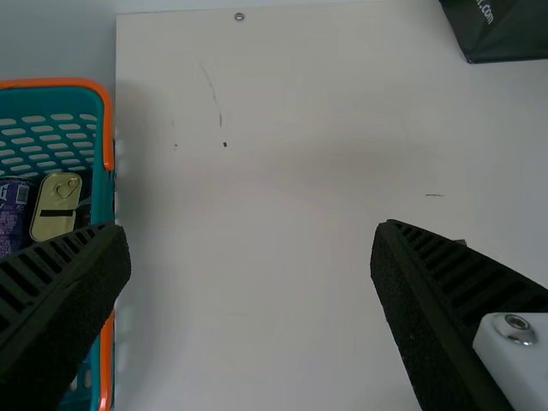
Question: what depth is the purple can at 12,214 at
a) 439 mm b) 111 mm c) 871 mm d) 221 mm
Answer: a)

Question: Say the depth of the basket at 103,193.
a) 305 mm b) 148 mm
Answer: a)

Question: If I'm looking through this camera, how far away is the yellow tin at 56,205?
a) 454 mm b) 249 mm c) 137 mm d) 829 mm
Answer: a)

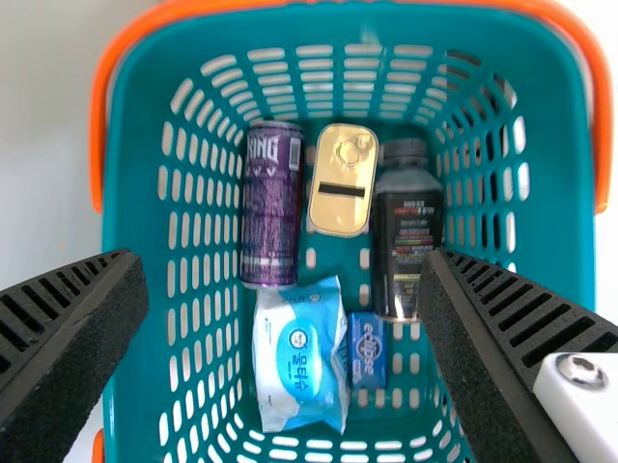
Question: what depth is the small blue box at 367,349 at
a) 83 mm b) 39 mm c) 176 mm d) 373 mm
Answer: d)

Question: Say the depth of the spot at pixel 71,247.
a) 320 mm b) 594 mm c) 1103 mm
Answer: a)

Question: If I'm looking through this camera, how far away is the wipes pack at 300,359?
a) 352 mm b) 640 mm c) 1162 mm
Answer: a)

